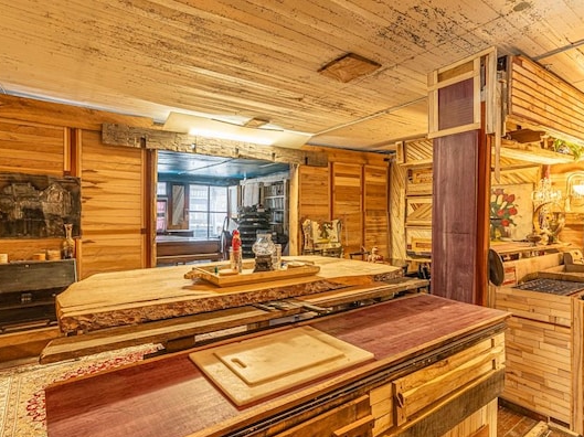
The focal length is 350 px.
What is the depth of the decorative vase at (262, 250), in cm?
218.0
